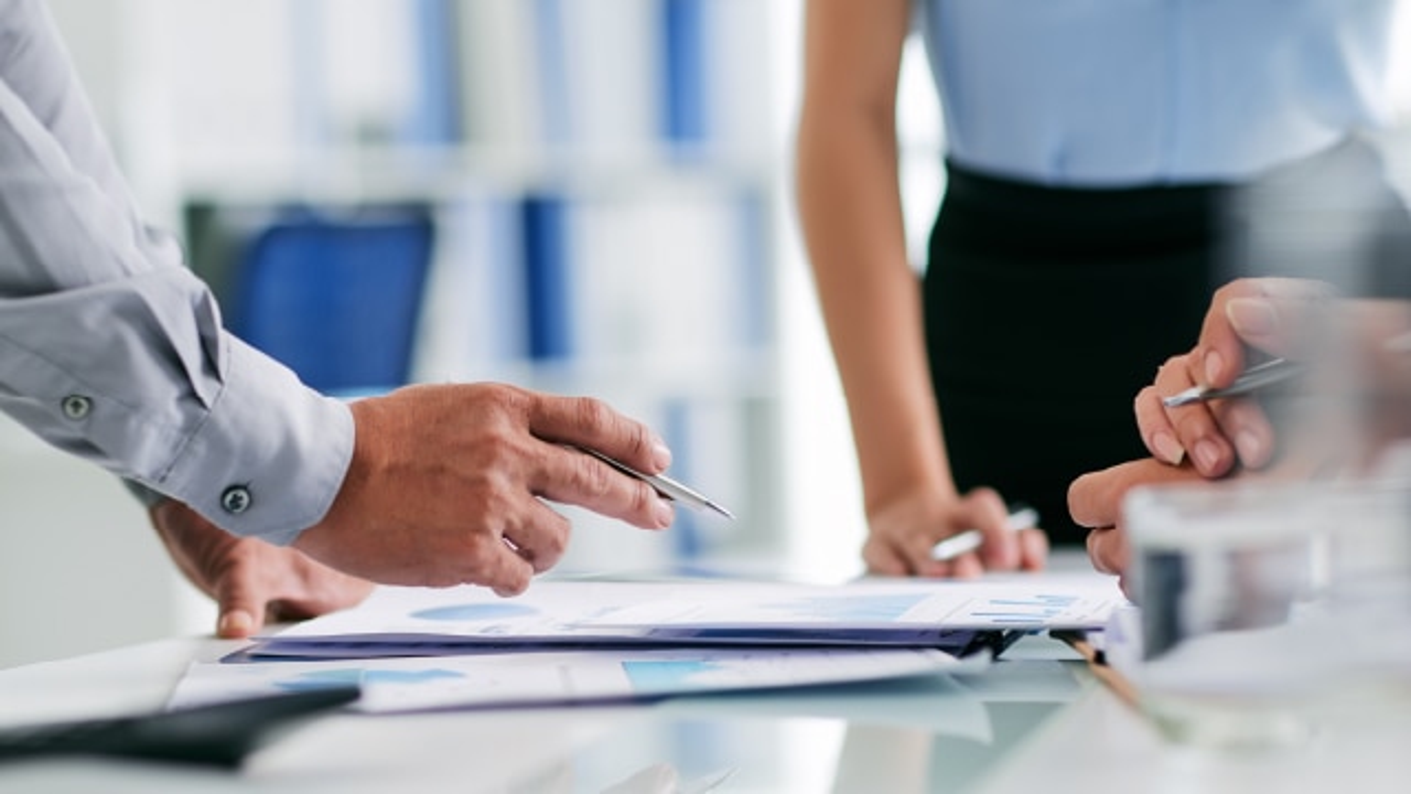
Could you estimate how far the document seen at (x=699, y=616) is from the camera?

1075mm

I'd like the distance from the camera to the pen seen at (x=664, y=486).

1079mm

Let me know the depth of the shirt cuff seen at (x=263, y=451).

1081mm

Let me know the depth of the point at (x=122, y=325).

1063mm

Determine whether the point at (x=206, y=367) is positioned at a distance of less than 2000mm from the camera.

yep

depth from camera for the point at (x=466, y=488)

1060mm

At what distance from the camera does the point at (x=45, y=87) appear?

1238mm

